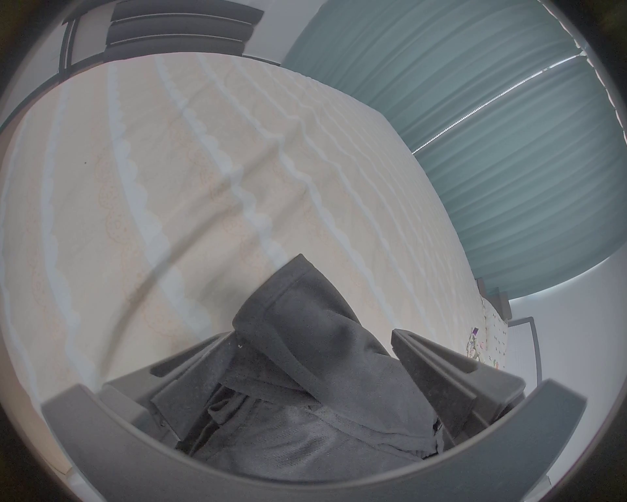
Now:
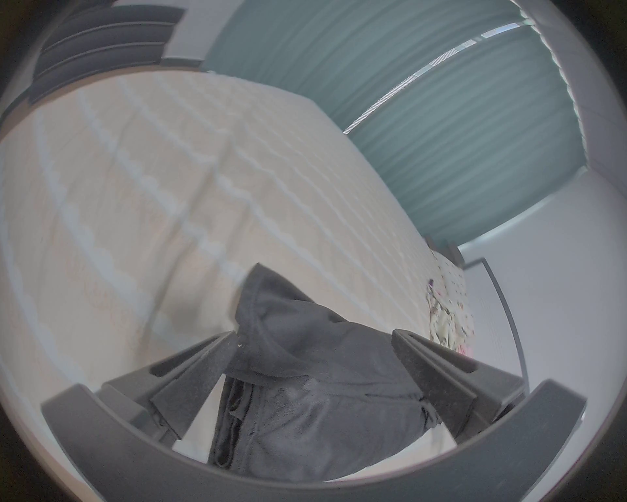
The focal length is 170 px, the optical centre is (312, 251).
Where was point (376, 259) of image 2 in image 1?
[429, 288]
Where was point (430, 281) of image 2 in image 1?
[474, 330]
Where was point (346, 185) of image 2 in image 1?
[410, 202]
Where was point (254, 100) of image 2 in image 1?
[329, 100]
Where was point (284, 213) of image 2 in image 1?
[343, 209]
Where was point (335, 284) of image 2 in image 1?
[382, 302]
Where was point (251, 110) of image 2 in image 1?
[324, 108]
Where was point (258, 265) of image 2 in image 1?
[300, 256]
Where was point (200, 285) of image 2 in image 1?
[230, 254]
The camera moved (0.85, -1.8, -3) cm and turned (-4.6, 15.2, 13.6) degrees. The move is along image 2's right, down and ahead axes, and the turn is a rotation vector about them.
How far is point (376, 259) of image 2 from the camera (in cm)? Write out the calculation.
Same point in image 1: (429, 288)
Lens distortion: too large to triangulate
Depth by eye ≈ 39.5 cm
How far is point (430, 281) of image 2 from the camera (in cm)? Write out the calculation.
Same point in image 1: (474, 330)
Lens distortion: too large to triangulate
Depth by eye ≈ 71.6 cm
